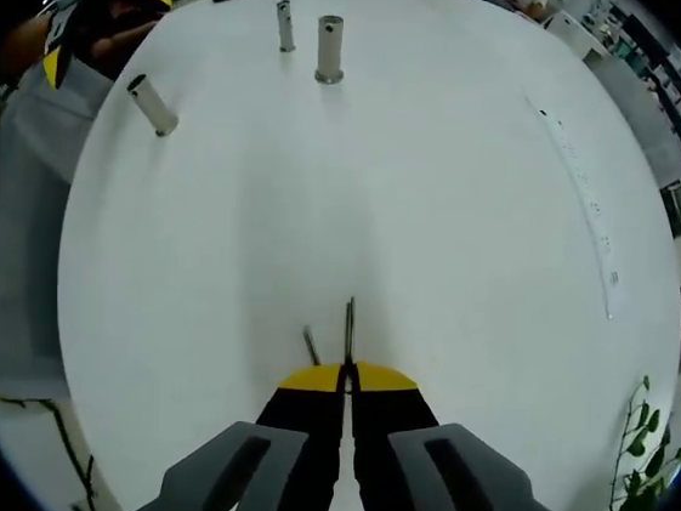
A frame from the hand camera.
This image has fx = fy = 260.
Which has the larger distance to the camera, the thin metal cotter pin at [350, 319] or point [272, 155]?
point [272, 155]
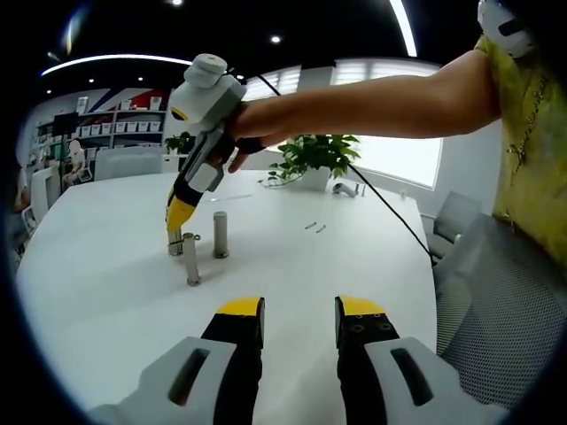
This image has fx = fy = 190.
Which has the larger distance to the camera, the bare pin at [219, 235] or the back pin at [175, 243]?
bare pin
